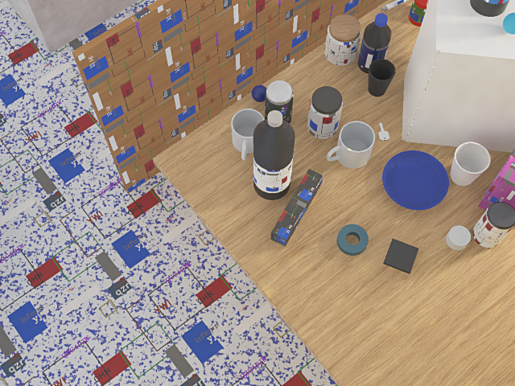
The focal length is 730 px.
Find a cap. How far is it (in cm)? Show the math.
Position in the image: (458, 237)
Edges: (449, 246), (466, 229)
Apparent size = sqrt((466 - 449)^2 + (246 - 229)^2) = 24 px
Real size: about 5.5 cm
Depth = focal length * real size / apparent size = 730 * 5.5 / 24 = 167.3 cm
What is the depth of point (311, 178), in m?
1.697
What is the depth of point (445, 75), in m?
1.521
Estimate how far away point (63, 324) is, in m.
2.276
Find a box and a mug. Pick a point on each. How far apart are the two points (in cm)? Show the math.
Box: pixel (296, 207), depth: about 166.5 cm
Mug: pixel (354, 141), depth: about 178.5 cm
Gap in the image plane: about 21.9 cm
Depth gap = 178.5 - 166.5 = 12.0 cm
Total distance = sqrt(gap in the image plane^2 + depth gap^2) = sqrt(21.9^2 + 12.0^2) = 25.0 cm
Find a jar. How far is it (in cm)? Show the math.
Position in the image: (324, 112)
Edges: (309, 110), (340, 114)
Apparent size = sqrt((340 - 309)^2 + (114 - 110)^2) = 31 px
Real size: about 7.3 cm
Depth = focal length * real size / apparent size = 730 * 7.3 / 31 = 171.9 cm
